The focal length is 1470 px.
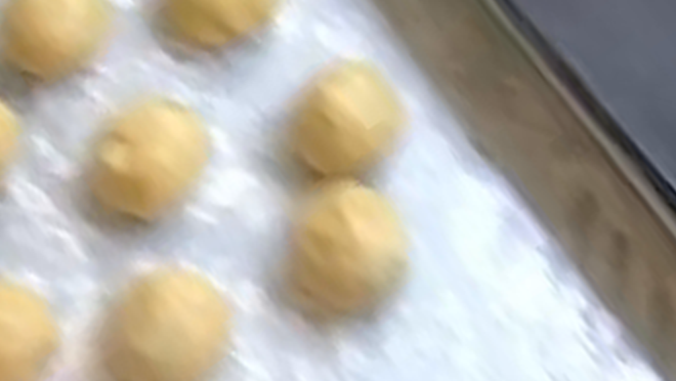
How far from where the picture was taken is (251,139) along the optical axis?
75.2 centimetres

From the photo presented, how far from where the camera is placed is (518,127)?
29.52 inches

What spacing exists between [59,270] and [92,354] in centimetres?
4.8

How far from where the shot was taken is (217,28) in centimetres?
74.1

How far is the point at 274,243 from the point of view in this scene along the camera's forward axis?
0.72 meters

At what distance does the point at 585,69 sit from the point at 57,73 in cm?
26.6

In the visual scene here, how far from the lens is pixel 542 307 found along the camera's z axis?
0.72m

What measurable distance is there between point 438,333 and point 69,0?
241mm

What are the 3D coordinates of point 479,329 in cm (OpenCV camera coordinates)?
(6.7, 6.6, 71.2)

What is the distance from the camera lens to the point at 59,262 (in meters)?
0.71

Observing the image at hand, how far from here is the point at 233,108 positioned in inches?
29.74

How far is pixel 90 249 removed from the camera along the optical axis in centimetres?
73.0

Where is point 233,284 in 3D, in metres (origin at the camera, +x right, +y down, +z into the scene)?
(-0.051, 0.045, 0.714)

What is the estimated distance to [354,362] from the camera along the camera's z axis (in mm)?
708

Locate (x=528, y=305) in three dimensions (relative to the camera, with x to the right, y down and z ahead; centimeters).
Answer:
(9.1, 5.5, 71.7)

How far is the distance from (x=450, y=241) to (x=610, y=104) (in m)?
0.11

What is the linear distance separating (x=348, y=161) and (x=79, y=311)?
0.489 feet

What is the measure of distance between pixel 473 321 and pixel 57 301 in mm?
200
